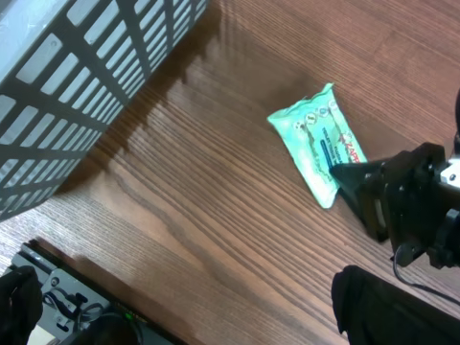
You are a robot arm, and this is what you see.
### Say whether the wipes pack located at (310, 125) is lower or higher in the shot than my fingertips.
In the shot, the wipes pack located at (310, 125) appears higher than the fingertips.

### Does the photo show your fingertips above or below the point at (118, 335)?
In the photo, the fingertips are above the point at (118, 335).

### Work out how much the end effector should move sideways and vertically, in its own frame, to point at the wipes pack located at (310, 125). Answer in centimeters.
It's 13.2 cm to the right and 3.1 cm down in the gripper's frame.

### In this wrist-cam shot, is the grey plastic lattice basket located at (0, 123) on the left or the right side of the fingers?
Easy: left.

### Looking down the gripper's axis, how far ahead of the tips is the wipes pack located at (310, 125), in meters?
The wipes pack located at (310, 125): 0.262 m.

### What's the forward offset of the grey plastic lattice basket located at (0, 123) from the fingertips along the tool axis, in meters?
0.076 m forward.

